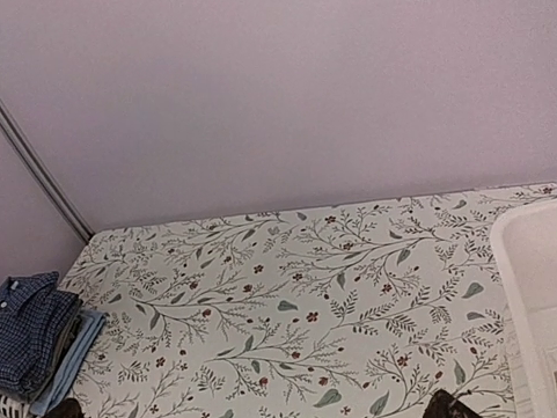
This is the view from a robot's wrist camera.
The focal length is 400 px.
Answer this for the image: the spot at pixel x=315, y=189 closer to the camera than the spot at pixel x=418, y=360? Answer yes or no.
no
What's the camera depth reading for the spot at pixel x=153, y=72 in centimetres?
60.7 centimetres
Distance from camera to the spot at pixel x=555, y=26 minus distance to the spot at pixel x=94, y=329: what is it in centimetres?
-20.5 centimetres
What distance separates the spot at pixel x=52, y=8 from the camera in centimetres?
55.1 centimetres
